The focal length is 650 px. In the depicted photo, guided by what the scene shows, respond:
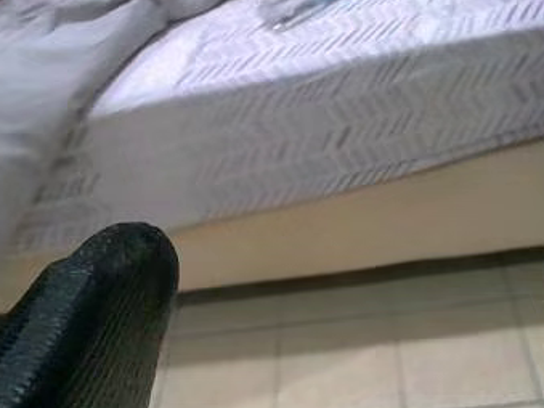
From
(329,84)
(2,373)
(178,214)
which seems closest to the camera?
(2,373)

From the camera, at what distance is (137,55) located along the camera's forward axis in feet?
2.850

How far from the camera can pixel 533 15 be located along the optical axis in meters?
0.711

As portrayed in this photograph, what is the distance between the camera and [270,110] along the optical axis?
2.588 feet

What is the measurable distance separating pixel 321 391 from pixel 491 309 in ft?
0.910

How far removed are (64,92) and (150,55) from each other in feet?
0.390

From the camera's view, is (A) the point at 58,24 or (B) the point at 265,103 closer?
(B) the point at 265,103

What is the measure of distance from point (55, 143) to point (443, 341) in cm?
59.0

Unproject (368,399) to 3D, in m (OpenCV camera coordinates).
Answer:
(0.134, 0.269, 0.891)

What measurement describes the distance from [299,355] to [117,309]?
924 millimetres

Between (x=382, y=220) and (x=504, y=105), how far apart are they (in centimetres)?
22.9

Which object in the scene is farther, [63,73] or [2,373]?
[63,73]

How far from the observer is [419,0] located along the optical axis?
0.788m

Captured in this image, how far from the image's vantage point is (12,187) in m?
0.843

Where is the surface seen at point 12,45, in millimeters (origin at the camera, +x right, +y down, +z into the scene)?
(-336, -205, 874)

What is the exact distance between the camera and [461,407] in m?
0.843

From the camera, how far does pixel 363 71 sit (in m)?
0.750

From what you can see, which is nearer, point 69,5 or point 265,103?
point 265,103

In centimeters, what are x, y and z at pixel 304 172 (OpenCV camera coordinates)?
(4.3, -4.0, 83.9)

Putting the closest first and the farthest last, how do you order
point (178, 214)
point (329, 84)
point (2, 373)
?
point (2, 373), point (329, 84), point (178, 214)

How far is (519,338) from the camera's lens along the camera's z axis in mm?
893

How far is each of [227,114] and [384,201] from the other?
0.240m

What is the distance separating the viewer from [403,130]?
79.0 cm
